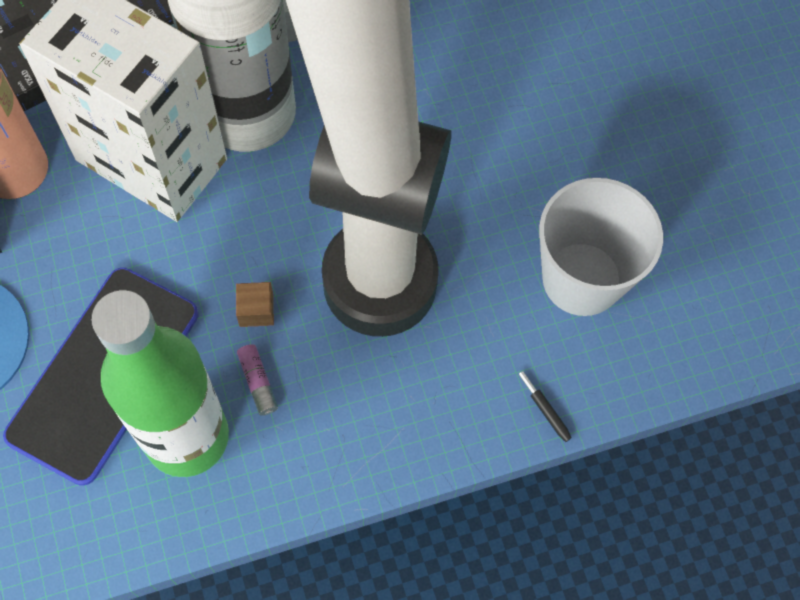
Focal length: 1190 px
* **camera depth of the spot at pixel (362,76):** 50 centimeters
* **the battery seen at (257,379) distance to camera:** 84 centimeters
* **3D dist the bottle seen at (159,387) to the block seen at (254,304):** 18 centimeters
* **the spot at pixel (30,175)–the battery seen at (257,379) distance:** 23 centimeters
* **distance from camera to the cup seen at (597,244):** 89 centimeters
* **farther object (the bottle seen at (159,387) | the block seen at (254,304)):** The block
